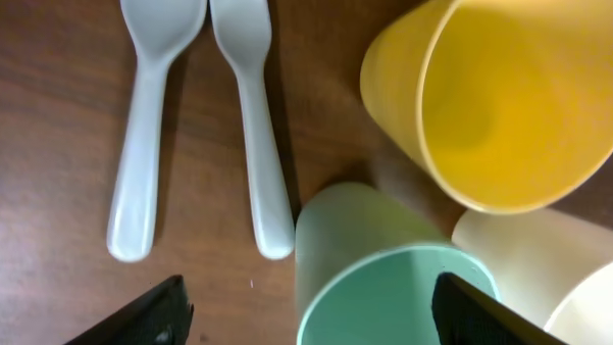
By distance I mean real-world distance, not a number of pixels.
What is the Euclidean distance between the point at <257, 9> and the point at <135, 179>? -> Best guess: 9.8 cm.
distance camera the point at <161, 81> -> Roughly 15.0 cm from the viewpoint.
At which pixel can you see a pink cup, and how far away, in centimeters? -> The camera can't see the pink cup from here.
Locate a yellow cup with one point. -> <498, 92>
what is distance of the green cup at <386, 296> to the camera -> 16.5 cm or so.
